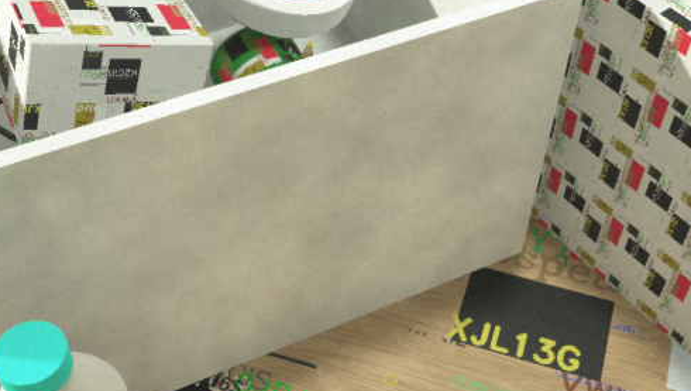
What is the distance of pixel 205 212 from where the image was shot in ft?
1.559

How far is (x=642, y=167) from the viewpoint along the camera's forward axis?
55.0 cm

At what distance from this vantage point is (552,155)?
2.018ft

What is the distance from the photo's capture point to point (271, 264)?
531mm

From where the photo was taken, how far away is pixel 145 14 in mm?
529

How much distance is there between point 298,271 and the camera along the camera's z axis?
547 millimetres

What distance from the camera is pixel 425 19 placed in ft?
2.119

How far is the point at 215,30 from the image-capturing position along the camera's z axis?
2.568 ft

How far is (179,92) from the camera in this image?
1.750 ft
